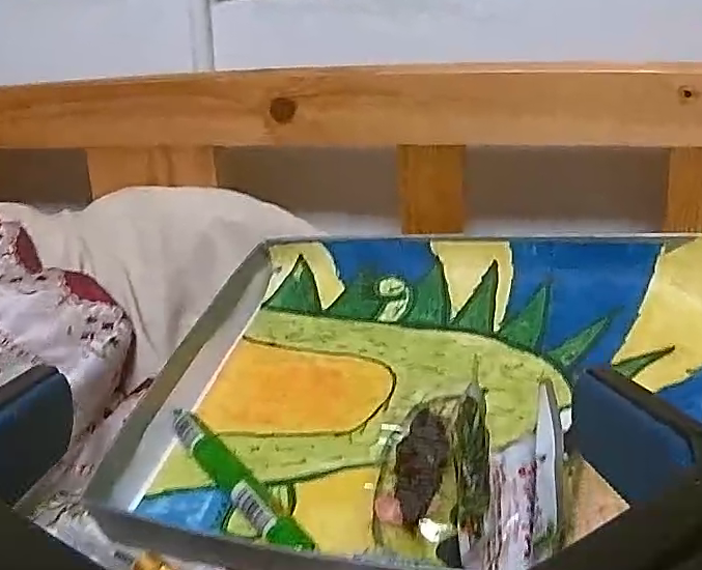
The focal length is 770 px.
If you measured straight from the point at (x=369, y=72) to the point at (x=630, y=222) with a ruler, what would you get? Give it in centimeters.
21.3 centimeters

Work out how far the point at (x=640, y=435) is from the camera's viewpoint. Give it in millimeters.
Somewhere near 110 millimeters.

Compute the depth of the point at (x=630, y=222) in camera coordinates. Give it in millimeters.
Around 524 millimeters.

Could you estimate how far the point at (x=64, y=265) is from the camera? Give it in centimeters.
52.3 centimeters, roughly.

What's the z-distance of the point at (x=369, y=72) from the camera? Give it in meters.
About 0.524 meters from the camera.

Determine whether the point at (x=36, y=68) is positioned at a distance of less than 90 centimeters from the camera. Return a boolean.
True

